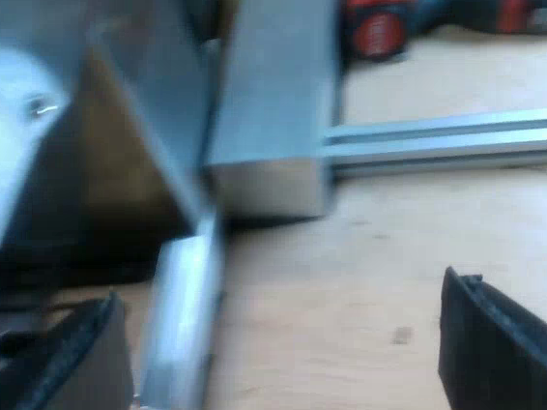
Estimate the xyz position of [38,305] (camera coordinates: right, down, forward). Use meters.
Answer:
(-0.165, 0.070, 0.415)

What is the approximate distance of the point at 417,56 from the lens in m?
0.532

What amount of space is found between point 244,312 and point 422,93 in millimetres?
241

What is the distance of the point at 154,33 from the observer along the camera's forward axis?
361 mm

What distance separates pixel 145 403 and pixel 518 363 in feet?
1.025

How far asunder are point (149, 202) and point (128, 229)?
4.3 centimetres

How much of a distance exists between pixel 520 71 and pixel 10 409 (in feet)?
1.660

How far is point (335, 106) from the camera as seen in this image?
0.502 m

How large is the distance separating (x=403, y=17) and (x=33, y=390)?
0.488 metres

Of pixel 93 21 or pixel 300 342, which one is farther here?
pixel 300 342

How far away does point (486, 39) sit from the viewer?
0.524 metres

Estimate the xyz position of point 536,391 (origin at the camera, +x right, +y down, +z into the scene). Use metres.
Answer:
(0.036, 0.025, 0.081)

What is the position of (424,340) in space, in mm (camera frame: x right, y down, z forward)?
(101, 91, 395)

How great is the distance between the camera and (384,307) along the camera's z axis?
0.414 metres

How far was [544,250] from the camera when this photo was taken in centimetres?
41.0

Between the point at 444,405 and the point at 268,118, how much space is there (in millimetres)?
226

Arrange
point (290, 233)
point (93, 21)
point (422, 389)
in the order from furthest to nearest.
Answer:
point (290, 233)
point (422, 389)
point (93, 21)

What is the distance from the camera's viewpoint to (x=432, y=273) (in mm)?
420

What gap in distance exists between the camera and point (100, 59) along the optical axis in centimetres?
29.2

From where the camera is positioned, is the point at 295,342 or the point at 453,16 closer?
the point at 295,342

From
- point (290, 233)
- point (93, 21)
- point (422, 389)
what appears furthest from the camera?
point (290, 233)

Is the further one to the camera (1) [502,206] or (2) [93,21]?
(1) [502,206]

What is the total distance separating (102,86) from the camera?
305mm
